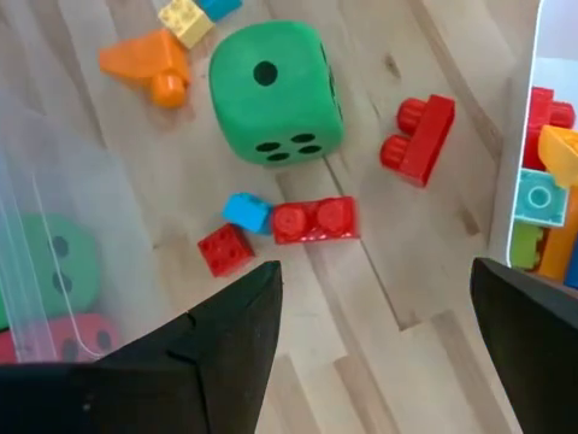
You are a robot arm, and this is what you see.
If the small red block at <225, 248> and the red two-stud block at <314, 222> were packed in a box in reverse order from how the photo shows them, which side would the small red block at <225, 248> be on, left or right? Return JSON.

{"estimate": "right"}

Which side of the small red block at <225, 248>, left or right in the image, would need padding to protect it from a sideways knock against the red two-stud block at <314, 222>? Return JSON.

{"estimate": "right"}

